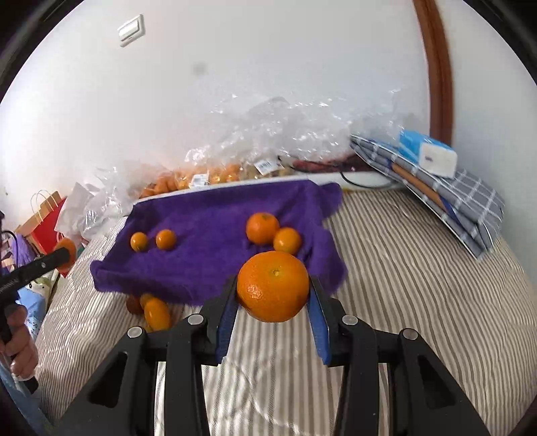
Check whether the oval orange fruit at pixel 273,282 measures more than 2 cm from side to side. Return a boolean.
true
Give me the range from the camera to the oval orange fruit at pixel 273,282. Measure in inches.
Depth: 3.9 in.
